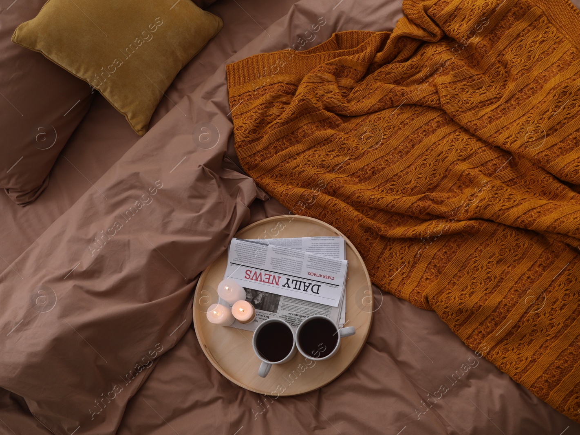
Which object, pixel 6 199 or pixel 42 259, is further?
pixel 6 199

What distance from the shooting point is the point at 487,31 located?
3.78 feet

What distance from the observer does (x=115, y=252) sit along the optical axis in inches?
40.9

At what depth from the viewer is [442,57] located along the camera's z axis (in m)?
1.19

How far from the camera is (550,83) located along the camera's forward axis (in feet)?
3.48

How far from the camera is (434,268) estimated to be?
1057 mm

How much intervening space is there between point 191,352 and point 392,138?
2.85 feet

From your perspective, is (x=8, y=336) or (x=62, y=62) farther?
(x=62, y=62)

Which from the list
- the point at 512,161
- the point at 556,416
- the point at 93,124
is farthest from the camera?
the point at 93,124

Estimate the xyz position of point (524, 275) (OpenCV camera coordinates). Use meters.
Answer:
(0.60, 0.15, 0.98)

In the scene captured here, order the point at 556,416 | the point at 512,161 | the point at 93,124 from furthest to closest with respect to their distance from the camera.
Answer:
1. the point at 93,124
2. the point at 512,161
3. the point at 556,416

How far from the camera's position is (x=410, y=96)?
3.87 feet

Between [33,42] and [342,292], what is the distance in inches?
44.2

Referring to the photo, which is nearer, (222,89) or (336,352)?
(336,352)

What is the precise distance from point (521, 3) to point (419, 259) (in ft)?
2.65

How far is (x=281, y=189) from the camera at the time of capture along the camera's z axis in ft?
3.81

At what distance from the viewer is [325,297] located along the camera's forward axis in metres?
1.04

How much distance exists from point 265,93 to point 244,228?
44 centimetres

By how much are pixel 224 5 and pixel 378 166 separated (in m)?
0.83

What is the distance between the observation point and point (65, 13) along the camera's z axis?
1.09m

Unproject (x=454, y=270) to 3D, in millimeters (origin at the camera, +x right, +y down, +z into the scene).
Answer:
(442, 143, 1032)

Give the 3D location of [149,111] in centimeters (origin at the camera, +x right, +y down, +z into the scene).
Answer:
(-46, -34, 124)

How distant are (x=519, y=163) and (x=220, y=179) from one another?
86cm
